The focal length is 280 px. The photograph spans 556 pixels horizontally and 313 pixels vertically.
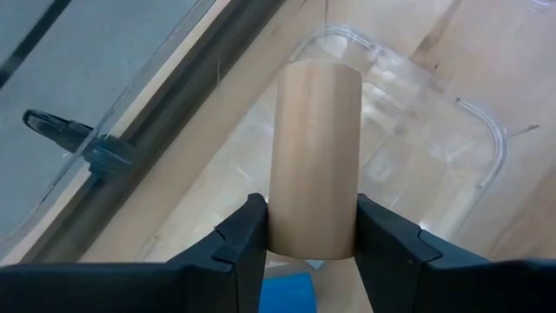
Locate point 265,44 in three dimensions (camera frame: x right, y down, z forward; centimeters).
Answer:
(-1.1, -7.9, 19.4)

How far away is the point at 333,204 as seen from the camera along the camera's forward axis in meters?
0.09

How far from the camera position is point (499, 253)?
6.27 inches

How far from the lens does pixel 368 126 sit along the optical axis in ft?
0.58

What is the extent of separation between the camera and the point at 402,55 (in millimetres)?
183

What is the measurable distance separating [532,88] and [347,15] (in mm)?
123

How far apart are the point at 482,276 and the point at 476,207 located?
0.15 metres

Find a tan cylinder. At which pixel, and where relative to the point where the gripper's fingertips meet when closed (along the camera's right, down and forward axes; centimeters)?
(315, 157), offset (0.1, -1.9, -2.4)

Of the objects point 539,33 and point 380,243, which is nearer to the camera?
point 380,243

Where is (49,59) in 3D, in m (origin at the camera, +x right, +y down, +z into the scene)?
(-0.756, -0.324, 0.907)

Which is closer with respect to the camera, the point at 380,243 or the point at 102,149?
the point at 380,243

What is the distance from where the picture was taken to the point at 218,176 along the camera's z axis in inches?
7.25

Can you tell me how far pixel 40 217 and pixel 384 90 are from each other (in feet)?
0.78

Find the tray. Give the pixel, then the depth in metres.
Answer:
(417, 130), 0.173 metres

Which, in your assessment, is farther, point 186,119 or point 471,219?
point 186,119

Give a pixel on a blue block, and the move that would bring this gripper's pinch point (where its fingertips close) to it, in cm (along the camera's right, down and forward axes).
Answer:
(287, 289), offset (-0.7, 5.2, 4.4)

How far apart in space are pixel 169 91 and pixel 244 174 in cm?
7.4

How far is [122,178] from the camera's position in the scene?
182mm

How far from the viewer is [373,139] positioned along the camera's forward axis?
0.17 meters

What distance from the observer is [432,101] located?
17.5 centimetres
